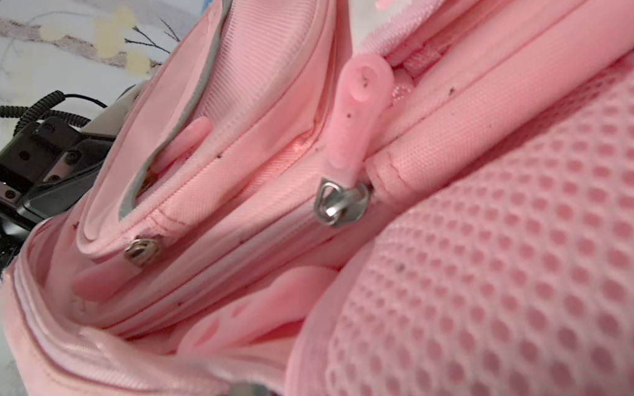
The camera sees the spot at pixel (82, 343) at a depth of 5.9 in.
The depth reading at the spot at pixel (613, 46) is 2.6 in.
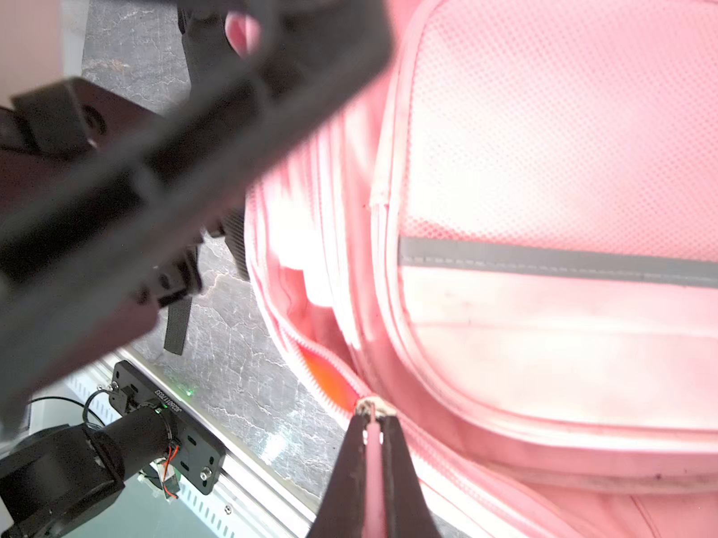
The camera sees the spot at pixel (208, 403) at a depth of 15.0 in.
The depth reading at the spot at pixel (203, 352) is 14.7 in.
